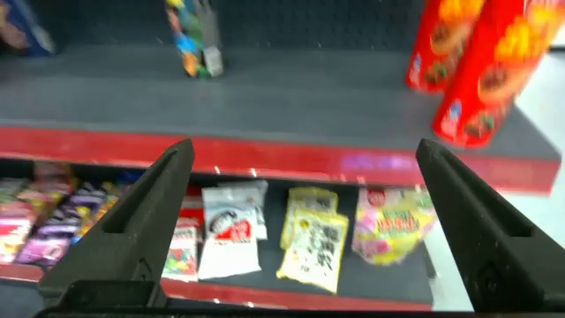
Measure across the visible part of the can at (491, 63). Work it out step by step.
Actual size ~ 5.9 cm
Edges: (466, 51), (526, 81)
Size in pixels = sqrt((526 - 466)**2 + (81 - 51)**2) = 67 px
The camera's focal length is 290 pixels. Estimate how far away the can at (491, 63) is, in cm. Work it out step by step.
Depth = focal length * actual size / size in pixels = 290 * 5.9 / 67 = 25.5 cm
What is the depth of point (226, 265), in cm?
64.7
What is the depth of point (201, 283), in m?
0.633
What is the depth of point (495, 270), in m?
0.077
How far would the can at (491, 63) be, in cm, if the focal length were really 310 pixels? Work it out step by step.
Depth = focal length * actual size / size in pixels = 310 * 5.9 / 67 = 27.3 cm
